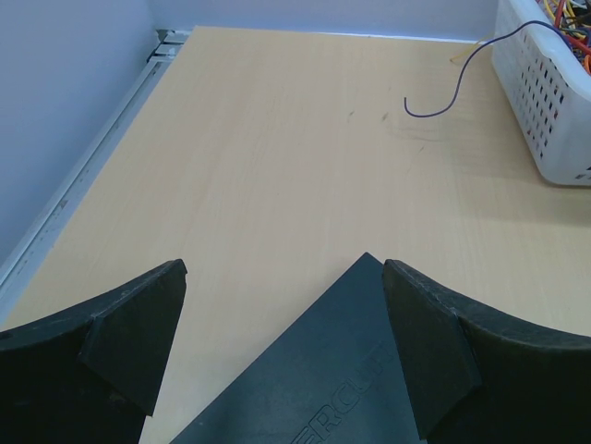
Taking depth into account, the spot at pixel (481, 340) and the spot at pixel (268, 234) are 9 inches apart.
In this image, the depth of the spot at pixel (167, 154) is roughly 13 inches.
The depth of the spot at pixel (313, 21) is 18 inches.
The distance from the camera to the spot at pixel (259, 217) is 11 inches.
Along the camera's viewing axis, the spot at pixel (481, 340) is 3 inches out.
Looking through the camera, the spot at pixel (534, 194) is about 12 inches away.
